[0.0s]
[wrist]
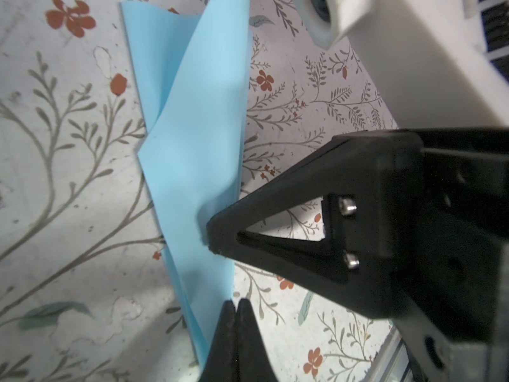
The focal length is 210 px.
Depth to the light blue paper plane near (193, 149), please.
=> 0.110 m
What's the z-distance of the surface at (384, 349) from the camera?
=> 0.215 m
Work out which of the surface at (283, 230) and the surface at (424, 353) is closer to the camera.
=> the surface at (424, 353)
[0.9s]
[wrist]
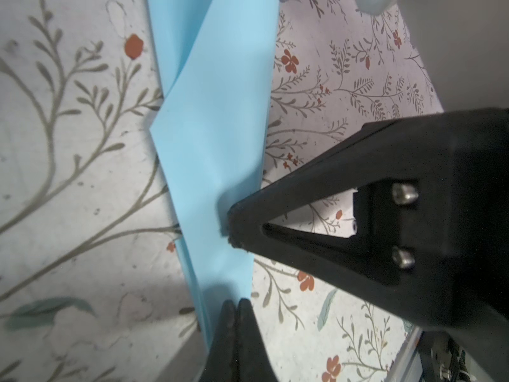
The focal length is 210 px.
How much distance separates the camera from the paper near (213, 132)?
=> 0.094 m
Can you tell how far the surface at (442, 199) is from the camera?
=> 0.067 m
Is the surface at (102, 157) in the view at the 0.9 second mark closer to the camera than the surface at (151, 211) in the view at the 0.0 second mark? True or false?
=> true
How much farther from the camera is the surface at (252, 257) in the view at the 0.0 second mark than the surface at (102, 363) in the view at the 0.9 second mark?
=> 0.033 m
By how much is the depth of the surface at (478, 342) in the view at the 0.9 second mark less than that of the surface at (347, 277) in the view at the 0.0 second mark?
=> 0.022 m
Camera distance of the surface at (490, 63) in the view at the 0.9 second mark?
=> 0.075 m
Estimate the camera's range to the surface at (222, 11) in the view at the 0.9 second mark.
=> 0.098 m
